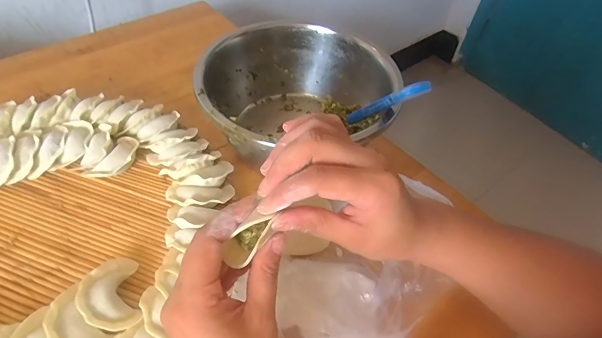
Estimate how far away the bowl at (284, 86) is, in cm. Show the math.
Endpoints: (201, 105), (398, 66)
Actual span ≈ 23.3 cm
Apparent span = √((398 - 201)² + (105 - 66)²) = 201 px
Focal length ≈ 360 px
Depth = focal length · actual span / apparent span = 360 · 23.3 / 201 = 41.7 cm
